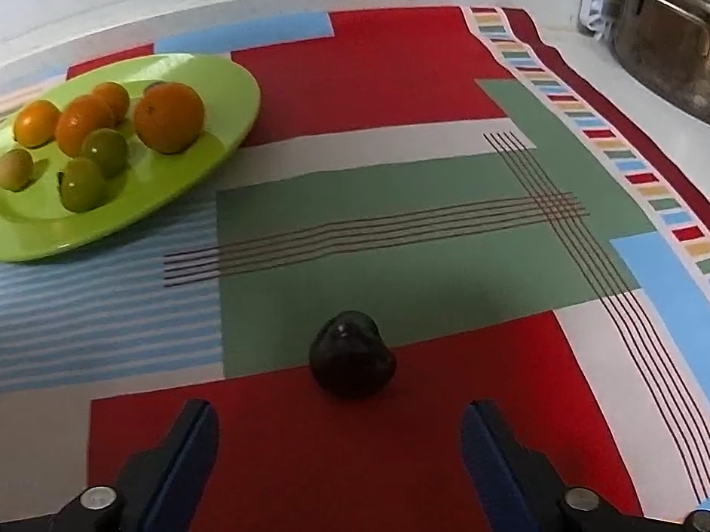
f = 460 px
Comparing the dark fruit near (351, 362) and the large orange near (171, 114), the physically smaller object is the dark fruit.
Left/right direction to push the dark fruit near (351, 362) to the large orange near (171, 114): left.
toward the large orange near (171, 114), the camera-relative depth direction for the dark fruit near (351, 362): farther
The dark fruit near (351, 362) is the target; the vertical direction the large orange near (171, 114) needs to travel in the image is down.
